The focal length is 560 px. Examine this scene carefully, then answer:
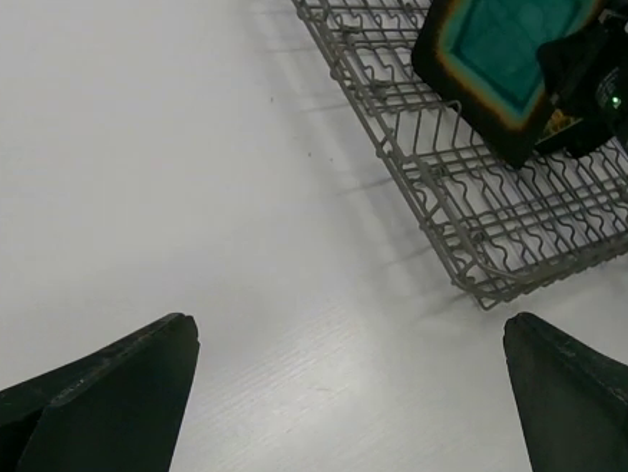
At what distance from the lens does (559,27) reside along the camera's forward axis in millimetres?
511

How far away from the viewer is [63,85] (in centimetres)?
50.8

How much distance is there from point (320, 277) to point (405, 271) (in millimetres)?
85

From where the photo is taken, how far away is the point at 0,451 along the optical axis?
2.96 inches

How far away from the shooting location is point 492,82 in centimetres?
58.6

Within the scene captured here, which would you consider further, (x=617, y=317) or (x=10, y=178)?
(x=617, y=317)

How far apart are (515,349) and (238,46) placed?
1.754 ft

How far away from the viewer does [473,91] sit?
0.610 meters

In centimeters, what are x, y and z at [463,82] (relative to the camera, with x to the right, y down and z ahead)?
(16.7, -17.1, 61.7)

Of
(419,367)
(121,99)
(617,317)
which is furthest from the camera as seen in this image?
(617,317)

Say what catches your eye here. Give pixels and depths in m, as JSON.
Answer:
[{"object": "teal-centred plate", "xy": [512, 27], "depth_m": 0.550}]

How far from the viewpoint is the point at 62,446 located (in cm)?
8.9

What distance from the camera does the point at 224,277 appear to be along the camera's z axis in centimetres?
45.7

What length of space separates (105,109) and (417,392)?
1.182 ft

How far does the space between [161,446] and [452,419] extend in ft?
1.225

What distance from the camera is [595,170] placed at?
691mm

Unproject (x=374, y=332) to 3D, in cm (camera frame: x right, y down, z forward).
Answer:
(5.2, 8.2, 47.3)

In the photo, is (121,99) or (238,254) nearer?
(238,254)
